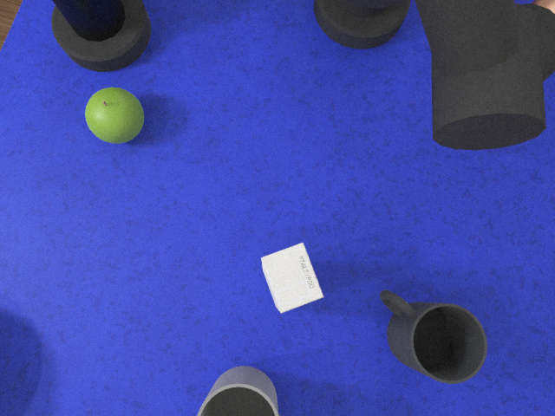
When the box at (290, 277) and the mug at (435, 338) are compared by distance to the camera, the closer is the box.
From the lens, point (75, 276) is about 54.3 centimeters away.
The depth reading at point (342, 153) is 58.2 centimeters.
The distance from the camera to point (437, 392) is 52.8 centimeters.
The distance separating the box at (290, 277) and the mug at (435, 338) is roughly 26.8 centimeters.
